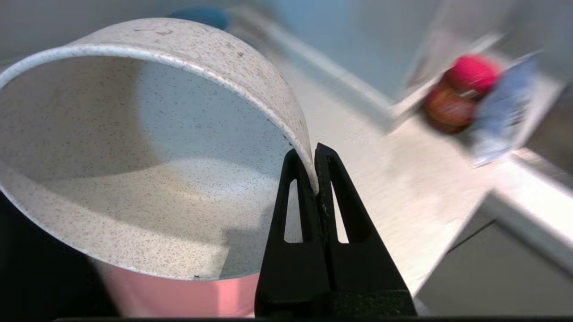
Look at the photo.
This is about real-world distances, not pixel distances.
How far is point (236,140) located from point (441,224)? 32.6 cm
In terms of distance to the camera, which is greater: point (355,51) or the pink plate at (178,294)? Point (355,51)
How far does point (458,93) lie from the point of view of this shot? 44.3 cm
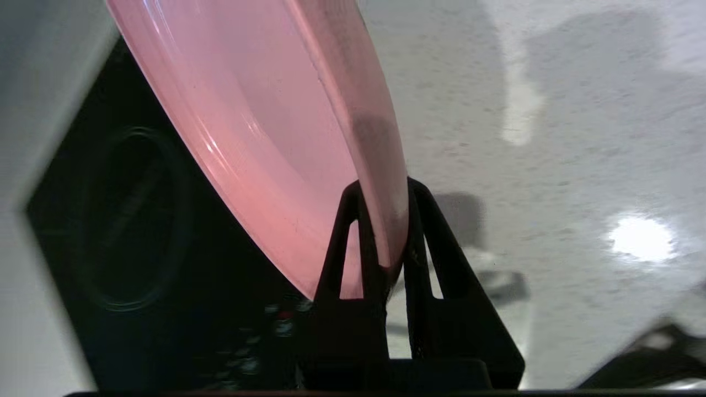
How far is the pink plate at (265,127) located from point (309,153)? 3.4 cm
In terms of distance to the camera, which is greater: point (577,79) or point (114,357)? Point (114,357)
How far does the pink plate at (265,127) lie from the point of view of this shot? 19.2 cm
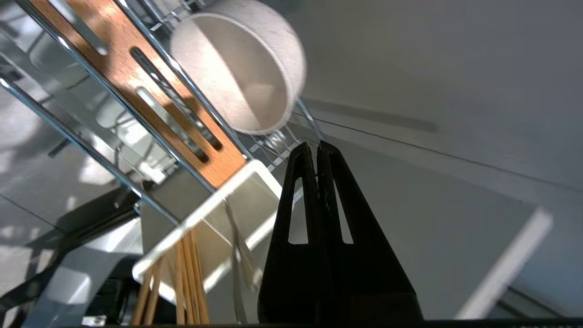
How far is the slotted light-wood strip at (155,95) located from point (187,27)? 6.4 cm
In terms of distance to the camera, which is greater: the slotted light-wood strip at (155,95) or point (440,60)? Point (440,60)
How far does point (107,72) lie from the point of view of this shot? 22.5 cm
